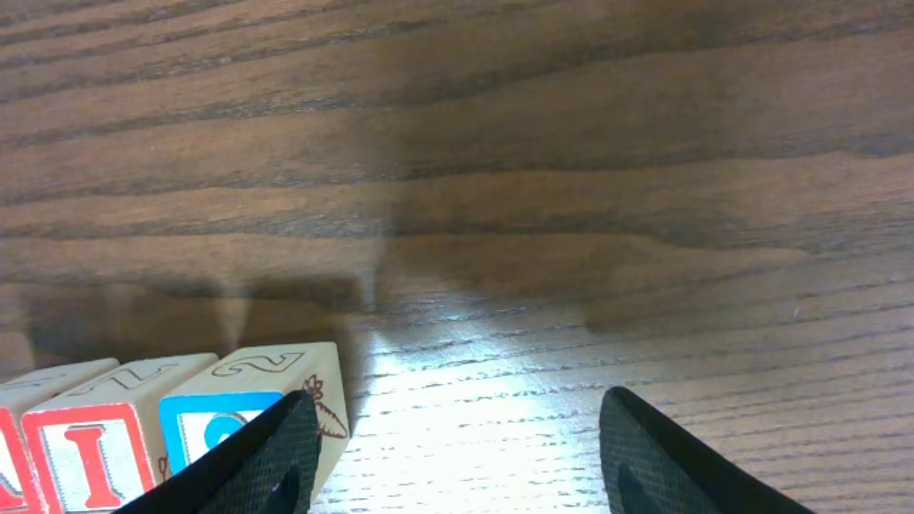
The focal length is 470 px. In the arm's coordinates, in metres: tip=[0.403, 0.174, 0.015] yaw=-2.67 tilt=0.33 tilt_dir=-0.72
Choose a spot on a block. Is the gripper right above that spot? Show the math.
Block: at (93, 429)
Going straight down, the gripper lands at: (465, 378)
Gap right in the image ~ -0.079 m
Gap up in the image ~ -0.005 m
Image right, in the arm's axes = (cos(yaw), sin(yaw)) = (cos(-2.67), sin(-2.67)) = (-0.891, -0.454)
Image up, in the arm's axes = (-sin(yaw), cos(yaw)) = (0.454, -0.891)
Move = gap right * image right + gap up * image up = -0.079 * (-0.891, -0.454) + (-0.005) * (0.454, -0.891) = (0.068, 0.040) m
Target = tip + move = (0.403, 0.174) + (0.068, 0.040) = (0.471, 0.214) m
Distance to move = sqrt(0.068**2 + 0.040**2) = 0.079 m
Lined up (within 0.02 m)? 0.079 >= 0.02, so no
